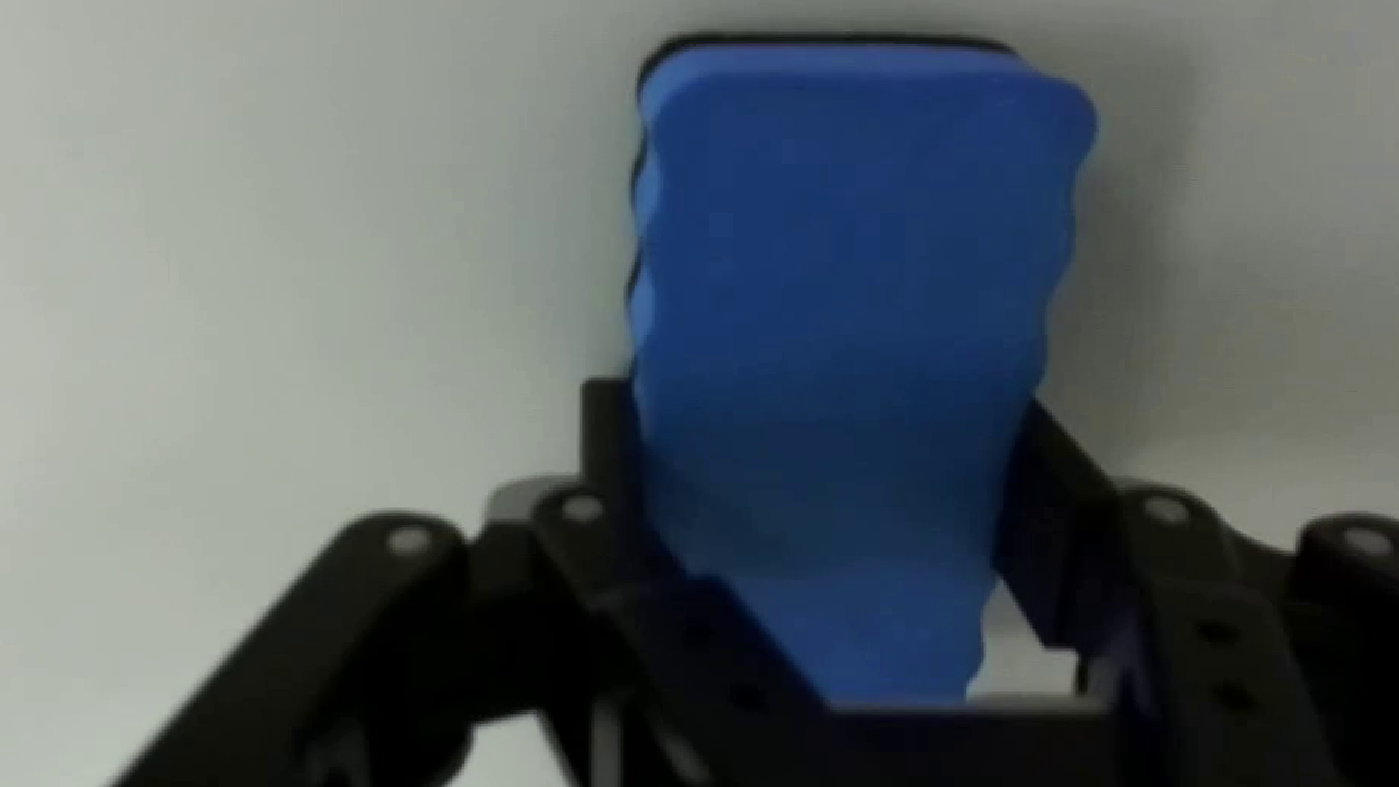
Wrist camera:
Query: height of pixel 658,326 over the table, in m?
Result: 0.021
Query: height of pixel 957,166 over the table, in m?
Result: 0.021
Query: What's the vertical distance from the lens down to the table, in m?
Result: 0.146
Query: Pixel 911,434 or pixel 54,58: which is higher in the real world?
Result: pixel 911,434
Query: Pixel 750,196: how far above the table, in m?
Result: 0.020
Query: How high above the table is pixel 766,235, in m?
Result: 0.020
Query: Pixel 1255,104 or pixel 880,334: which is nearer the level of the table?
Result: pixel 1255,104
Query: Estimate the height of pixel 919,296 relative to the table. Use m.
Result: 0.022
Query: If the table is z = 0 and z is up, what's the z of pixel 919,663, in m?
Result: 0.026
